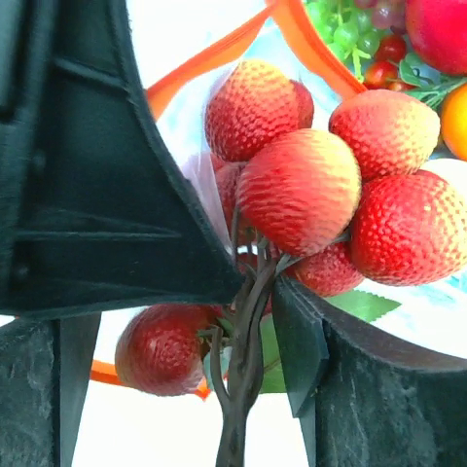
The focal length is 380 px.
Is the food @ (389,128) found on the right side of the jaws from the camera's view?
Yes.
Figure out whether the green leaf @ (274,378) lies left or right of the hand.
Right.
how far do I still have to push forward to be even with the food @ (389,128)
Round it.
Approximately 3 cm.
